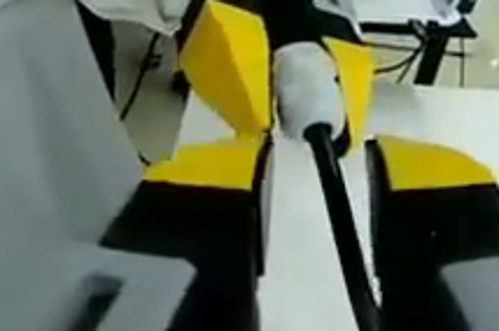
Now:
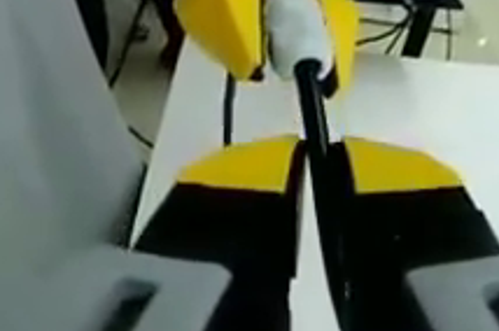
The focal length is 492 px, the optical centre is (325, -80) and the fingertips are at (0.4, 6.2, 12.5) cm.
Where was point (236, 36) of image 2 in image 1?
[244, 95]
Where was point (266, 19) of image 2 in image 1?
[276, 79]
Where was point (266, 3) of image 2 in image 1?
[276, 61]
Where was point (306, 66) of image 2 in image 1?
[317, 130]
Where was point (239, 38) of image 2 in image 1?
[246, 98]
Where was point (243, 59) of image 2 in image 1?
[251, 120]
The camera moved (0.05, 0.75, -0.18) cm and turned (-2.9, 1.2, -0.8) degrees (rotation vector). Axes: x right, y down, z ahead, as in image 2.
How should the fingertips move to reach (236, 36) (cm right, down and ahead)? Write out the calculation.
Match in image 1: (244, 95)
Lens distortion: too large to triangulate
Depth ≈ 14.5 cm
Right of the camera = (x − centre x) × depth / focal length = (236 − 325) × 14.5 / 492 = -2.6 cm
Down from the camera = (y − centre y) × depth / focal length = (36 − (-80)) × 14.5 / 492 = 3.4 cm
From the fingertips = (right, down, depth) − fingertips = (-2.6, 3.4, 14.5) − (0.4, 6.2, 12.5) = (-3.0, -2.8, 2.0) cm
Is that point where the fingertips would close? no
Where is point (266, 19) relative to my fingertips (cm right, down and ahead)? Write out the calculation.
Match in image 1: (276, 79)
Lens distortion: too large to triangulate
Depth ≈ 15.5 cm
Right of the camera = (x − centre x) × depth / focal length = (266 − 325) × 15.5 / 492 = -1.9 cm
Down from the camera = (y − centre y) × depth / focal length = (19 − (-80)) × 15.5 / 492 = 3.1 cm
From the fingertips = (right, down, depth) − fingertips = (-1.9, 3.1, 15.5) − (0.4, 6.2, 12.5) = (-2.3, -3.1, 3.0) cm
Is that point where the fingertips would close? no
